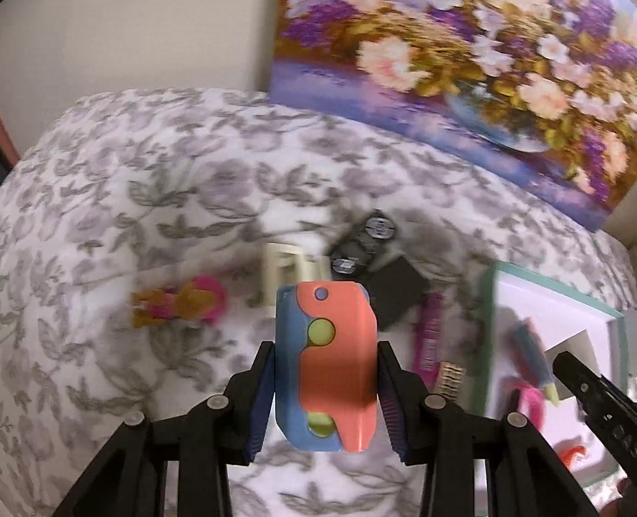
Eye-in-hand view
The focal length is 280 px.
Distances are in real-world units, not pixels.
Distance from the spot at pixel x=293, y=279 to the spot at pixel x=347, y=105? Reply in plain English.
The spot at pixel x=293, y=279 lies at a distance from the spot at pixel x=347, y=105 of about 263 mm.
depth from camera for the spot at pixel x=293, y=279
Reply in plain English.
Relative to the camera, the spot at pixel x=293, y=279 sits at a depth of 218 mm.
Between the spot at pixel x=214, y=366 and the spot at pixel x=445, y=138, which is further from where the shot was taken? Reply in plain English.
Comparing the spot at pixel x=445, y=138 with the spot at pixel x=214, y=366, the object at greater depth is the spot at pixel x=445, y=138.
